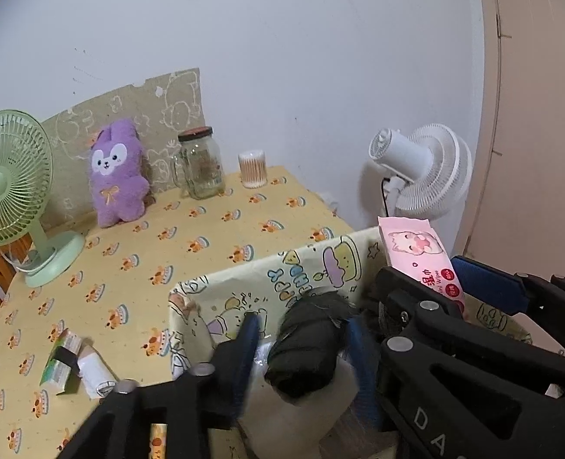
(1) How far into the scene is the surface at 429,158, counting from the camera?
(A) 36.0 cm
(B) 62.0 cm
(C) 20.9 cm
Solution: (B) 62.0 cm
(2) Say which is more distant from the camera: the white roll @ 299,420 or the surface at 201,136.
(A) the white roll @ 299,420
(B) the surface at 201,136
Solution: (B) the surface at 201,136
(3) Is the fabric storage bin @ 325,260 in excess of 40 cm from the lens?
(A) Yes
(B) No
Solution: (B) No
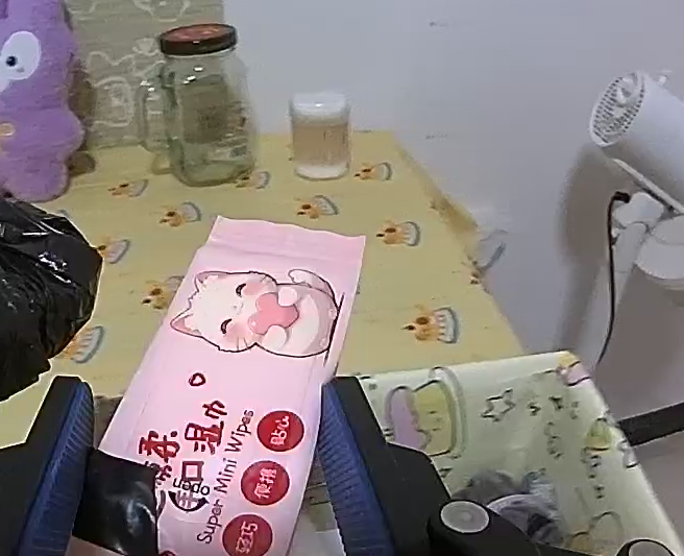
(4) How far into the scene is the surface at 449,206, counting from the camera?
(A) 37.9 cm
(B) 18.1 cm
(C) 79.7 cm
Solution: (C) 79.7 cm
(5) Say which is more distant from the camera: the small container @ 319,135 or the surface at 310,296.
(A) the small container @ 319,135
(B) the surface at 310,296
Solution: (A) the small container @ 319,135
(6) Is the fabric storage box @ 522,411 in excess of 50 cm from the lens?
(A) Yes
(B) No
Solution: (B) No
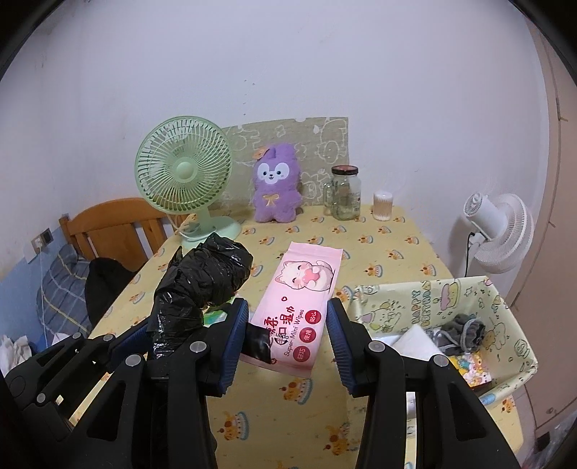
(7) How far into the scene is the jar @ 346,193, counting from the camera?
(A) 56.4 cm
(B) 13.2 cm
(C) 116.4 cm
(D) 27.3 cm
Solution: (A) 56.4 cm
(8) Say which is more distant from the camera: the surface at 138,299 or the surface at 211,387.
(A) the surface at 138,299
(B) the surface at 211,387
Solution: (A) the surface at 138,299
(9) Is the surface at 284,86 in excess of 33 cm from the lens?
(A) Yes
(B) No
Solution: (A) Yes
